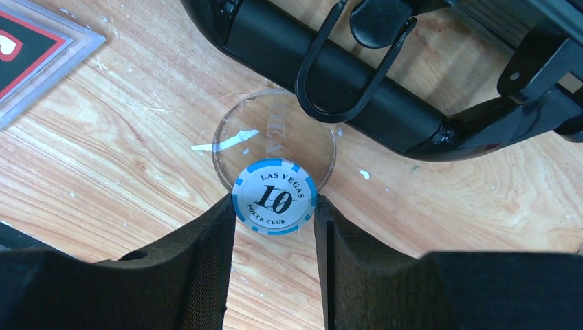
I want to know how far the spot at pixel column 22, row 150 is from the camera. 14.1 cm
Compute the depth of the spot at pixel column 166, row 93 in camera coordinates. 13.3 cm
Nearer to camera: the spot at pixel column 442, row 31, or the spot at pixel column 420, row 307? the spot at pixel column 420, row 307
Which is closer to where the photo was taken from, the spot at pixel column 180, row 251 or the spot at pixel column 136, row 113? the spot at pixel column 180, row 251
